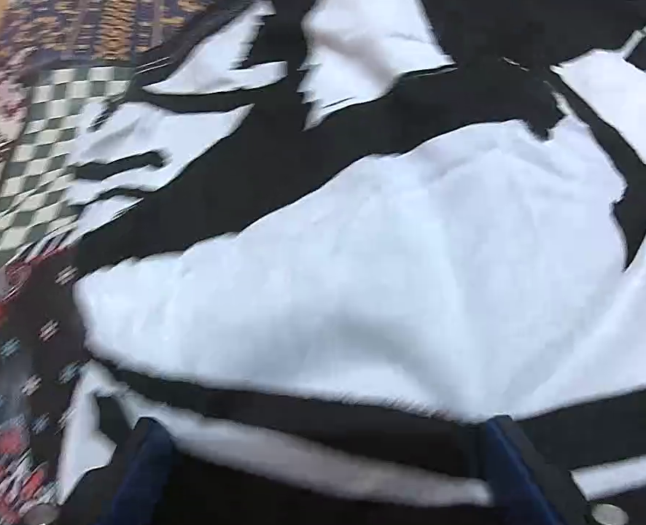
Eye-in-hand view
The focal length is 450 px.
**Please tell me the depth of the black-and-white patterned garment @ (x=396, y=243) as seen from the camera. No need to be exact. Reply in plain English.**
Depth: 5 inches.

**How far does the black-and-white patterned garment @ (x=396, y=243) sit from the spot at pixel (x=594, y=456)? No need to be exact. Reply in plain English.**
I get 3 inches.

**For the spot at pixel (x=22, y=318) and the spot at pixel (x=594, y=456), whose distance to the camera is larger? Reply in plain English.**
The more distant is the spot at pixel (x=22, y=318).

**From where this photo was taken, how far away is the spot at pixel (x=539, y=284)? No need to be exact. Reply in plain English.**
4 inches.

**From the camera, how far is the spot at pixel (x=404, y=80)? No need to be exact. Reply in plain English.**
5 inches.

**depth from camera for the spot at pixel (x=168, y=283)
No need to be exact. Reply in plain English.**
It's roughly 5 inches from the lens.

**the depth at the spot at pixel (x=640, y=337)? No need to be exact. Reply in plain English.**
About 4 inches from the camera.

